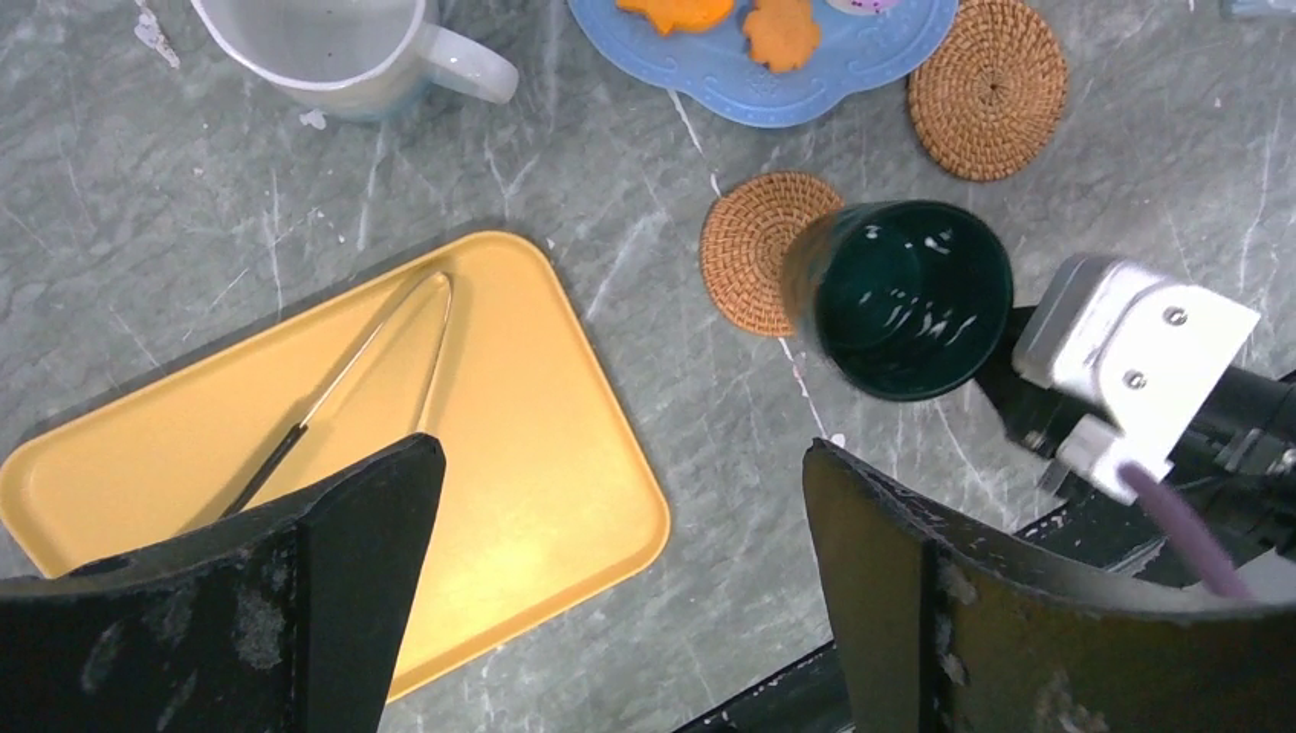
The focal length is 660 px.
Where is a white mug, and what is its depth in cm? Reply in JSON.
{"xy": [353, 54], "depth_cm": 33.7}
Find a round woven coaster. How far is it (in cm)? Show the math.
Pixel: (763, 214)
Edge pixels: (731, 321), (790, 173)
Size in the image = √((790 - 731)² + (321 - 173)²) = 159 px
Real size ≈ 9.3 cm
Depth = focal length · real size / size in the image = 660 · 9.3 / 159 = 38.6 cm
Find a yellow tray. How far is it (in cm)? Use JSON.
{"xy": [550, 518], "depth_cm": 39.8}
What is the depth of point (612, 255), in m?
0.381
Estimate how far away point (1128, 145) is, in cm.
43.1
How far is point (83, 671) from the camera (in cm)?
5.6
